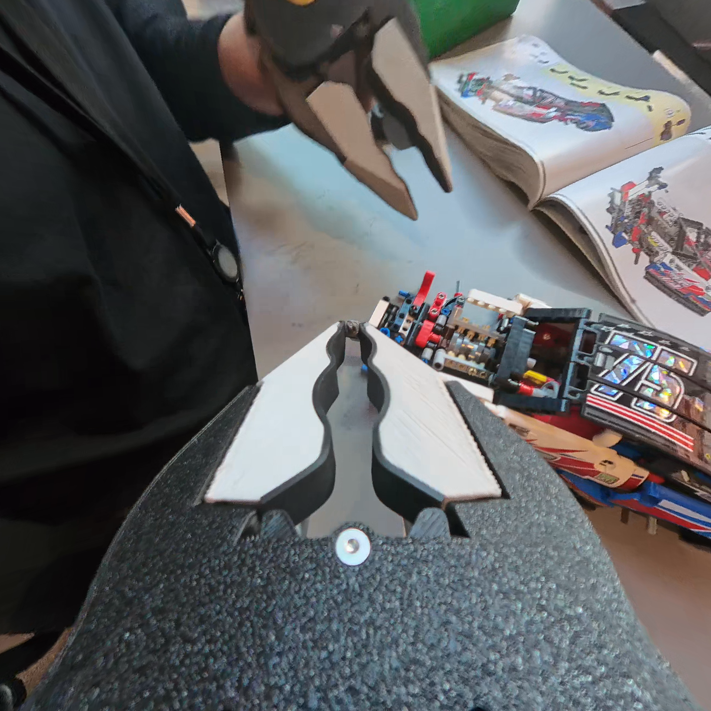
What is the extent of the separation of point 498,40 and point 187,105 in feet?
1.43

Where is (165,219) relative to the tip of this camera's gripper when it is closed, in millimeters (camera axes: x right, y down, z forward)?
(-138, -85, 64)

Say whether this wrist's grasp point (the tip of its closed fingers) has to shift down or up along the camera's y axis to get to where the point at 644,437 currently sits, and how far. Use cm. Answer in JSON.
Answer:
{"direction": "down", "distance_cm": 5.7}

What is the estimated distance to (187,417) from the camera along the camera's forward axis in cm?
23.8

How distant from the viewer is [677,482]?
167 millimetres

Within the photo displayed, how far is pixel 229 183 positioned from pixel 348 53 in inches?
7.72

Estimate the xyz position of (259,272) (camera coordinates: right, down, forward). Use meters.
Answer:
(-0.094, -0.081, 0.292)

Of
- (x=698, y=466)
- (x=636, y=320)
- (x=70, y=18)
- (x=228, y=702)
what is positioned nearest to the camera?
(x=228, y=702)

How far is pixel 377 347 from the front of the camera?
116 millimetres

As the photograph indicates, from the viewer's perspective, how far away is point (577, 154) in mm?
290

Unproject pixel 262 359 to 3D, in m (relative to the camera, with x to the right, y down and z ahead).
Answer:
(-0.080, 0.003, 0.259)

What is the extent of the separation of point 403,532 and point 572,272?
27.5cm

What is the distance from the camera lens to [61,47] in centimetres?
16.5

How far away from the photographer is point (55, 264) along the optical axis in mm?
154

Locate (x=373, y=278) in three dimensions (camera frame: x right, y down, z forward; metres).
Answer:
(0.017, -0.074, 0.285)

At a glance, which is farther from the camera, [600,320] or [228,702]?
[600,320]

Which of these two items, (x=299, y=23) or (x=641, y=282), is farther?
(x=641, y=282)

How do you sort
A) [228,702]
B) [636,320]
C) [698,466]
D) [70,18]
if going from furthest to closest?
[636,320] → [70,18] → [698,466] → [228,702]

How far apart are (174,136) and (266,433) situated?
289mm

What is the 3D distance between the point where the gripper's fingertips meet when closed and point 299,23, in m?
0.18

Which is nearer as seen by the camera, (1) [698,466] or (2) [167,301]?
(1) [698,466]

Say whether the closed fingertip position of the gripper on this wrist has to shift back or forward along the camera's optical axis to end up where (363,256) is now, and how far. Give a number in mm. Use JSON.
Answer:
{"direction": "forward", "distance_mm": 143}

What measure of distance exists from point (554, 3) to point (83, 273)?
0.72 metres

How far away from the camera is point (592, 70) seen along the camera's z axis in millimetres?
388

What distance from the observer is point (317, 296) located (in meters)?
0.28

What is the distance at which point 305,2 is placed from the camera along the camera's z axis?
17.0cm

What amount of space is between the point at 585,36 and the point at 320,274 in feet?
1.72
